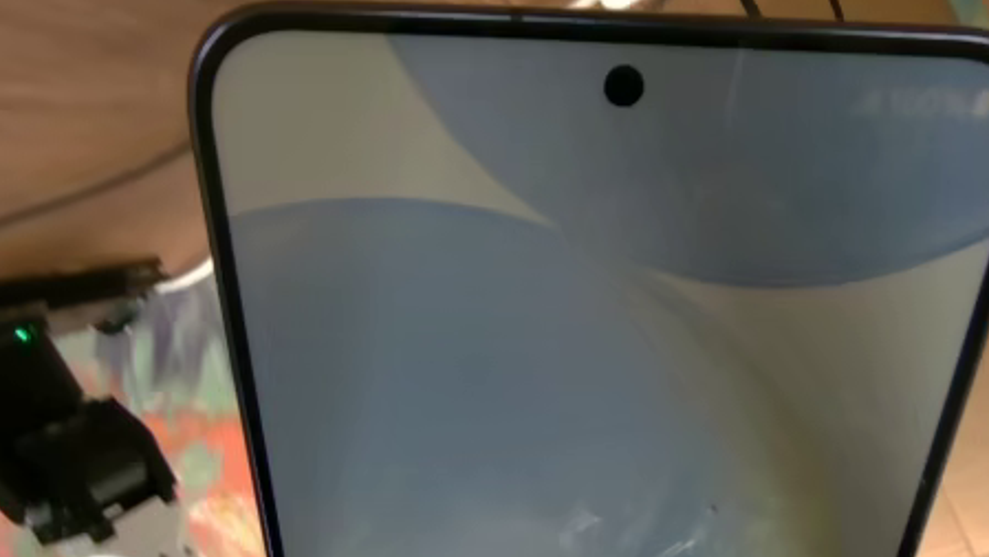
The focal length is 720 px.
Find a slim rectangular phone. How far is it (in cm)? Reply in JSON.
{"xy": [615, 241], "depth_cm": 6.6}
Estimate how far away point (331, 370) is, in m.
0.073
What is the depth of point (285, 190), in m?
0.066
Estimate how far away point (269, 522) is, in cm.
8.1
